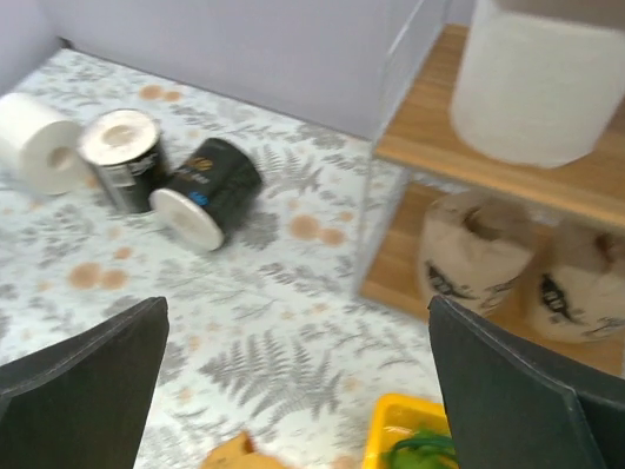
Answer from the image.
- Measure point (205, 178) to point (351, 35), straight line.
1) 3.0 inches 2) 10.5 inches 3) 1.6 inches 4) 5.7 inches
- 2)
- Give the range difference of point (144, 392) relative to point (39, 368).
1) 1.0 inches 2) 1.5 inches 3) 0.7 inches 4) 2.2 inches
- 2)
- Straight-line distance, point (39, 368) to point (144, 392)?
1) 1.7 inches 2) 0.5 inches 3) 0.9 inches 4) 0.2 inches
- 1)
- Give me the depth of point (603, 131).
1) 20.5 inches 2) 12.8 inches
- 2)
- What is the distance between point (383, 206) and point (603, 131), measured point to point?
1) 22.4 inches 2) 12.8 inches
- 2)
